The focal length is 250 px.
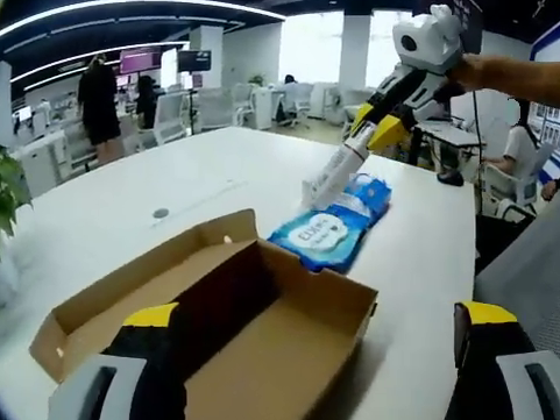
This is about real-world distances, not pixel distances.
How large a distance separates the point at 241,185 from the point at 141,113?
99.73 inches

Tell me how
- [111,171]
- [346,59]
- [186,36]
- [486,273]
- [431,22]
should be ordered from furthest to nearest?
[186,36], [346,59], [111,171], [486,273], [431,22]

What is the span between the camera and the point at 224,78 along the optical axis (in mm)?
6384

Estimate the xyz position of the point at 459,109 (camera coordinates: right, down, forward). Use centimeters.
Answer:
(272.9, -156.5, 283.7)

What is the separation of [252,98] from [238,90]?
48.8cm

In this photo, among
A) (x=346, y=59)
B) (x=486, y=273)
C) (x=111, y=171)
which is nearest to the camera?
(x=486, y=273)

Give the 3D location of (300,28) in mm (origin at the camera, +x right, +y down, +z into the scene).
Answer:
(308, -4206, 4590)

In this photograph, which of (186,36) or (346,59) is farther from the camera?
(186,36)

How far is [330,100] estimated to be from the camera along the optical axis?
4.644 m

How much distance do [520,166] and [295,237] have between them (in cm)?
181.1

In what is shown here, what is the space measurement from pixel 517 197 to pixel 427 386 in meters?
1.816

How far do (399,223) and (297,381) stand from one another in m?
0.374

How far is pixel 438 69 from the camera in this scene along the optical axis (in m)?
0.198

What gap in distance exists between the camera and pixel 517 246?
23.9 cm

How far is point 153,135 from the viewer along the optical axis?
2.360 meters

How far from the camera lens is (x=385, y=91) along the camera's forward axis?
0.851ft

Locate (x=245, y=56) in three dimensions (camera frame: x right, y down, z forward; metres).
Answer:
(-1.096, -4.063, 5.652)

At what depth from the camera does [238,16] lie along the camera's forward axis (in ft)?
15.445

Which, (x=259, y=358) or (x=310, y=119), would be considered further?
(x=310, y=119)

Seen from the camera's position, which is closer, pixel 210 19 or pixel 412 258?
pixel 412 258

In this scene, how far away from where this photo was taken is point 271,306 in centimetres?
30.6

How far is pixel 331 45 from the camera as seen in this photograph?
4.399 m

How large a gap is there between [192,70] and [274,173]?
11.540 feet
